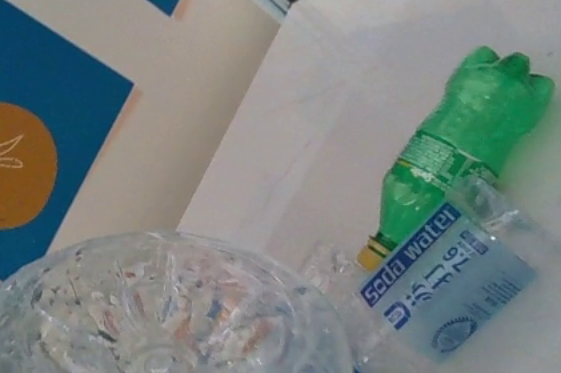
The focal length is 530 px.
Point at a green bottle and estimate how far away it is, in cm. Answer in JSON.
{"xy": [496, 103], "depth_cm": 31.6}
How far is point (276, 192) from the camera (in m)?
0.557
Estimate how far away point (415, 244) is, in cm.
30.5
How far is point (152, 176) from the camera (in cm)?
75.5
